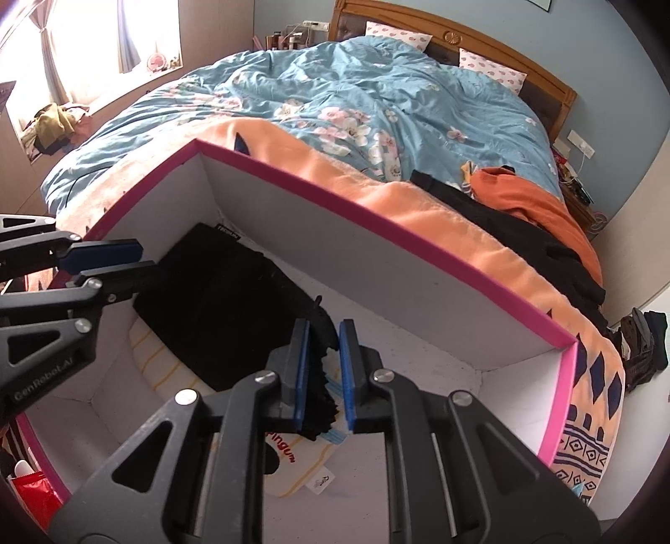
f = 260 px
Distance of the towel near [293, 460] from the lens?
It's roughly 0.133 m from the lens.
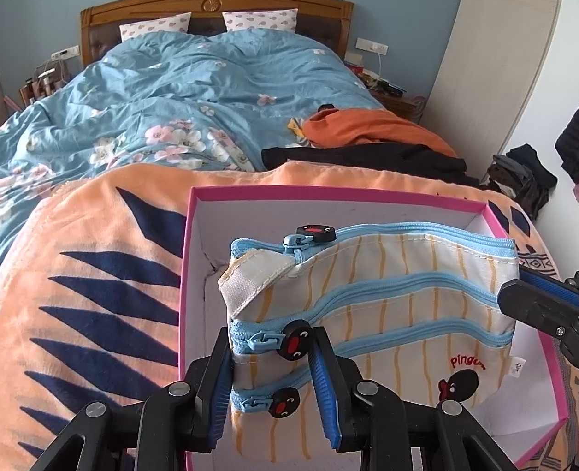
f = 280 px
Distance of the striped cream pencil pouch near [387, 307] from the lens?
It's roughly 0.135 m from the lens.
